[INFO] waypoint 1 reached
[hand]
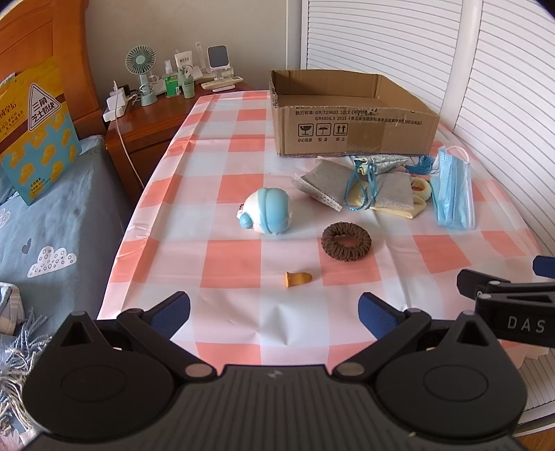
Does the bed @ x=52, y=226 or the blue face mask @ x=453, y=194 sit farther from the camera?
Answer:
bed
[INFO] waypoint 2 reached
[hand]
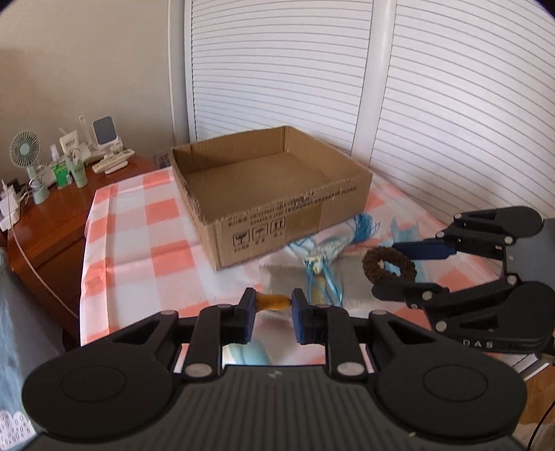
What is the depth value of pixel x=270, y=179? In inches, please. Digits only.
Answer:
18.3
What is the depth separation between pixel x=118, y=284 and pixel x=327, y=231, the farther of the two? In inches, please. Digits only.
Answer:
3.8
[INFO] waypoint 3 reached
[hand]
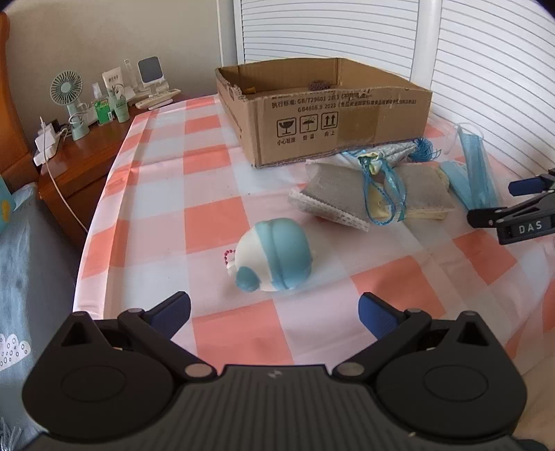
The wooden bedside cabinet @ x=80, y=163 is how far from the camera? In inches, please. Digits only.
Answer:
17.4
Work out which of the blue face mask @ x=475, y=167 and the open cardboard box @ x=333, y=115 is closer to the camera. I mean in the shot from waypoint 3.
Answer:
blue face mask
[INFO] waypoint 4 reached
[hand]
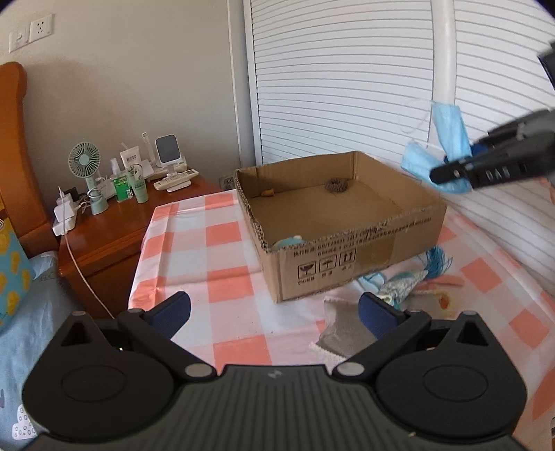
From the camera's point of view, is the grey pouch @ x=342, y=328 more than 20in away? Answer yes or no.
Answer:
no
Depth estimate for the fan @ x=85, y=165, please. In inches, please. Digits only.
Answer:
22.3
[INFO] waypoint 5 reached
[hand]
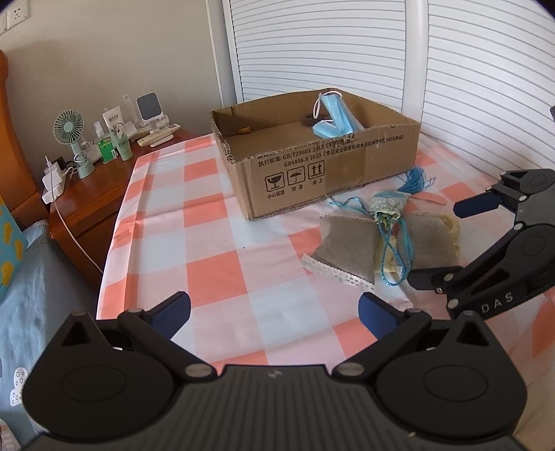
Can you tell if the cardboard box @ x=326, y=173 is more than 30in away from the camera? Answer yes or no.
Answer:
no
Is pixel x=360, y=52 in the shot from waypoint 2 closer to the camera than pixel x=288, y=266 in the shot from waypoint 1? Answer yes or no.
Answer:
no
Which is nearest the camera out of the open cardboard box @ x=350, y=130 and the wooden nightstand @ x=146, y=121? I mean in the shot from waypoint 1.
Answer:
open cardboard box
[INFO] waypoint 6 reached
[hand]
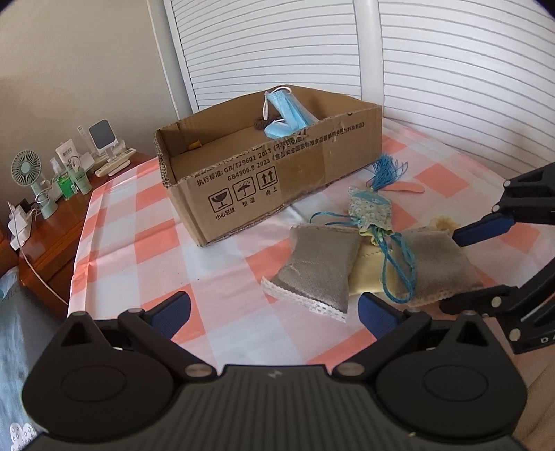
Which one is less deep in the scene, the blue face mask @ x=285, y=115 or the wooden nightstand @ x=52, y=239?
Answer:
blue face mask
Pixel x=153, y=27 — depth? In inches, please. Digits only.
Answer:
26.4
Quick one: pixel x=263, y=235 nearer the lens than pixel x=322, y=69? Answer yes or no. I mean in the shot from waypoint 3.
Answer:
yes
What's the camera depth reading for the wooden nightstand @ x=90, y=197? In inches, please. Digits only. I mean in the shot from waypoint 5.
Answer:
20.0
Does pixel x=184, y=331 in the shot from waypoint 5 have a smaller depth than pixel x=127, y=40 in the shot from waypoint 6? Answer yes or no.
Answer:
yes
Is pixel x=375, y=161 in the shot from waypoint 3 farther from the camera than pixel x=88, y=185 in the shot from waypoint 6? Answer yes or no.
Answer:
no
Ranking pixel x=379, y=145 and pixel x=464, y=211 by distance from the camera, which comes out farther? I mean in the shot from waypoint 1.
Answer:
pixel x=379, y=145
